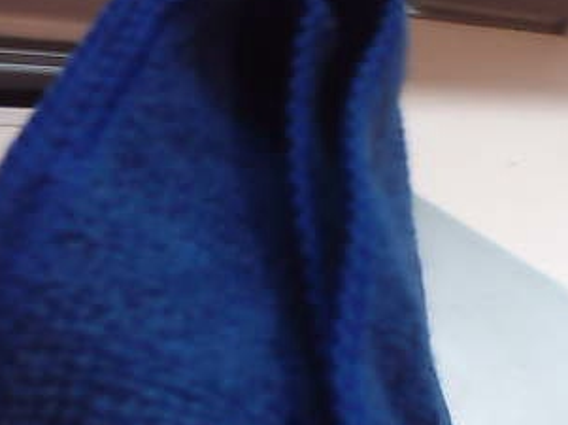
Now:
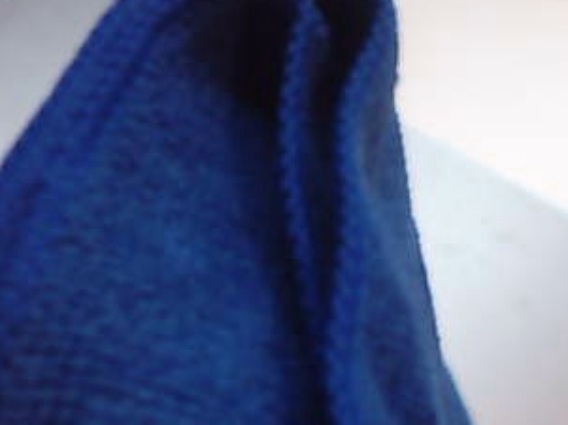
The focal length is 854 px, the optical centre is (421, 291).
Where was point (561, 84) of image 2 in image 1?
out of view
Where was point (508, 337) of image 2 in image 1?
out of view
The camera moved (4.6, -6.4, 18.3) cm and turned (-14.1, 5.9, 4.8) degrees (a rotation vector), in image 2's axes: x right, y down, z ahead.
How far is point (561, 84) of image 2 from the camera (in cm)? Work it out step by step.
Match in image 1: out of view, so can't triangulate
Estimated depth: about 41.7 cm
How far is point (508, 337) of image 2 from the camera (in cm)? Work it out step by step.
Match in image 1: out of view, so can't triangulate
Estimated depth: about 28.3 cm
